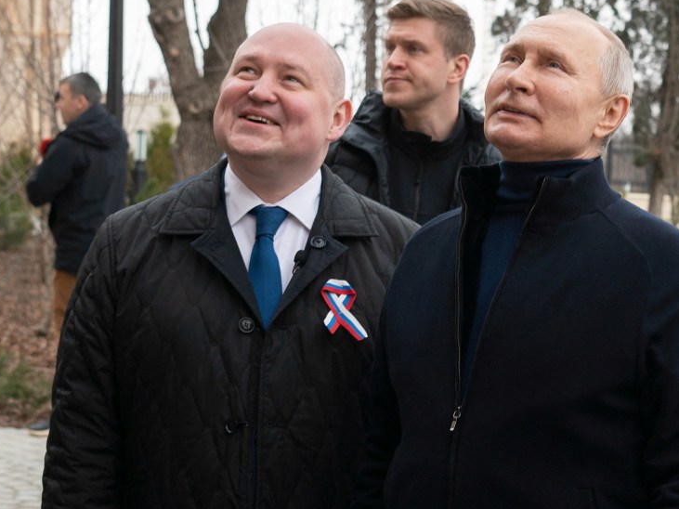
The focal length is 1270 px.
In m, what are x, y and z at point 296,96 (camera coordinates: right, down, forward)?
(-0.10, -0.38, 3.02)

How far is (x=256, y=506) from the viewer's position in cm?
287

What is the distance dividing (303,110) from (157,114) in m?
34.5

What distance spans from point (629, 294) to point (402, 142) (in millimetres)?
2332

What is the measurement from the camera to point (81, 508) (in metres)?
2.87

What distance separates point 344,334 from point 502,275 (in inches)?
21.7

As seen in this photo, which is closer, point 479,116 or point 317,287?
point 317,287

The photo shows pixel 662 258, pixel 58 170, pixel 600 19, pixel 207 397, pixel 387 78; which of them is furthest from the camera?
pixel 600 19

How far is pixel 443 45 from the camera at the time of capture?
4.71 metres

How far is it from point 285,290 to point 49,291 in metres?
11.6

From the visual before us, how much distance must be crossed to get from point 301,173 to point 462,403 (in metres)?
0.86

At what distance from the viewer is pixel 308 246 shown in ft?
9.96

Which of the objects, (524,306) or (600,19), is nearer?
(524,306)

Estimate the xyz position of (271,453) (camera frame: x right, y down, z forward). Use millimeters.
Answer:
(-154, 452, 2877)

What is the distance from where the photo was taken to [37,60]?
13.2 meters

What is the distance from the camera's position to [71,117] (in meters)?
9.17

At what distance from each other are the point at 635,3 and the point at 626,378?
77.1 feet

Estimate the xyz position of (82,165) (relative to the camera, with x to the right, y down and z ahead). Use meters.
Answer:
(-1.80, -0.62, 8.90)

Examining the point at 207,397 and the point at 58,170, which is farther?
the point at 58,170

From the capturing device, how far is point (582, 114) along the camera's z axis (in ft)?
8.48

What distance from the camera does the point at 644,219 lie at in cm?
251

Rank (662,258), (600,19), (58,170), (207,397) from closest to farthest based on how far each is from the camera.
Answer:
(662,258) → (207,397) → (58,170) → (600,19)

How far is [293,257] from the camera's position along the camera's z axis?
305 cm
